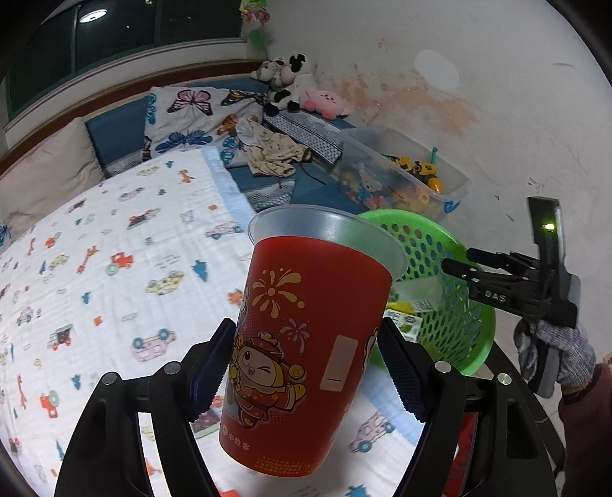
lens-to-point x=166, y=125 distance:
77.3 cm
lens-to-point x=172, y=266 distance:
24.7 cm
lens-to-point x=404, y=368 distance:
7.9 cm
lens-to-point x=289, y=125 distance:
100.9 cm
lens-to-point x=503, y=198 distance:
59.1 cm
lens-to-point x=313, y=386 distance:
7.9 cm
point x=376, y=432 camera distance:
16.5 cm
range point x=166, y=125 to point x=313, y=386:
112.1 cm
